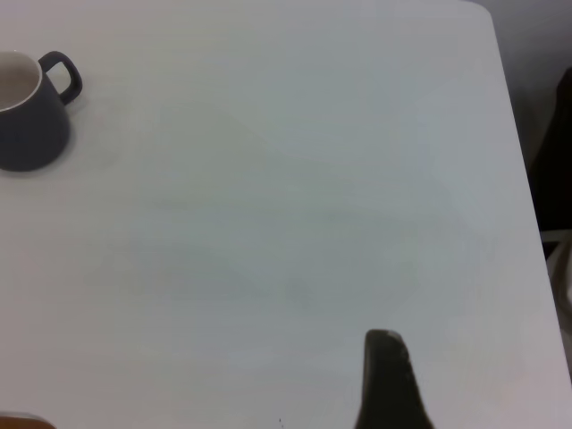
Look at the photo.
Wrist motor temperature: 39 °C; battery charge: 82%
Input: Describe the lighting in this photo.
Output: Soft and fairly even, with no harsh shadows
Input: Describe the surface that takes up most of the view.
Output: A plain, pale tabletop
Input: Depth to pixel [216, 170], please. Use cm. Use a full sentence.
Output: In camera coordinates, pixel [216, 170] has a depth of 55.0 cm.
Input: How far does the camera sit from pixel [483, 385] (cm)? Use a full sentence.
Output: The distance from the camera to pixel [483, 385] is 45.4 cm.
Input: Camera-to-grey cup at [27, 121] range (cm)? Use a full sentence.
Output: In this image, the depth of the grey cup at [27, 121] is roughly 48.8 cm.
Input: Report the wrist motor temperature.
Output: 39 °C
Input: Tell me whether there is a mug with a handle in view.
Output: Yes, there is a mug with a handle.
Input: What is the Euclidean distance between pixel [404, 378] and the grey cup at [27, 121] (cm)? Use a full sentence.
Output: Measured point to point, pixel [404, 378] and the grey cup at [27, 121] are 47.3 cm apart.
